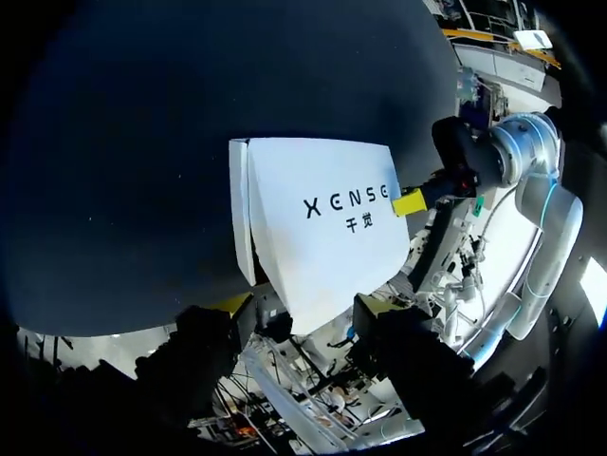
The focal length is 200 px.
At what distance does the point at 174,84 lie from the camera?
106 mm

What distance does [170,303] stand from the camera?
7.26 inches

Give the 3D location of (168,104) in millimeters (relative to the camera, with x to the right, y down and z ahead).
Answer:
(-110, -95, 112)

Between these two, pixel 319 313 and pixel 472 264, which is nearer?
pixel 319 313

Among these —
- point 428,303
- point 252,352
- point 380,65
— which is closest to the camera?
point 380,65

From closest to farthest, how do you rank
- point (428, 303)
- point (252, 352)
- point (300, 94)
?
point (300, 94) < point (252, 352) < point (428, 303)

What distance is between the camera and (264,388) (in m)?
0.711

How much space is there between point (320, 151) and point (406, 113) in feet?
0.857

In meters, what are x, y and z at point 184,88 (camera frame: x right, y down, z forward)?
(-0.098, -0.109, 0.114)

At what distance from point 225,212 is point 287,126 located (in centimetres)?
10.7

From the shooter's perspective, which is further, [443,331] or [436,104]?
[443,331]

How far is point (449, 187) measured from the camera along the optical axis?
0.658ft

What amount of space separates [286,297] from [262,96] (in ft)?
0.578

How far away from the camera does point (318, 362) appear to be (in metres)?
2.035

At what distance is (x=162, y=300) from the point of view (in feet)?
0.580

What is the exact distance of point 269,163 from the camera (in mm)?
139

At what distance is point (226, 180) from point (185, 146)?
52mm

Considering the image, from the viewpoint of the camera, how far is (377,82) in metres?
0.227

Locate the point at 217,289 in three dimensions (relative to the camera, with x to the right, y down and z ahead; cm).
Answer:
(-10.7, 8.1, 22.0)

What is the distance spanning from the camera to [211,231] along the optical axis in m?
0.188

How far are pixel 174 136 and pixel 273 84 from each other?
103mm

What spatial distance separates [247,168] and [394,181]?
18.0 cm
